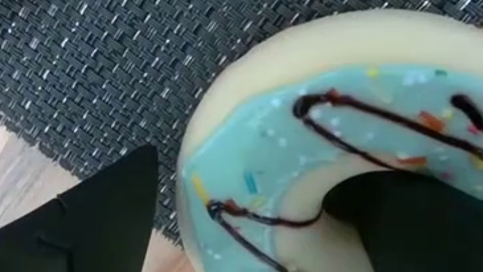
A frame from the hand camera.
From the end effector fingertips to the cream donut located at <375, 89> it is 1.7 inches.
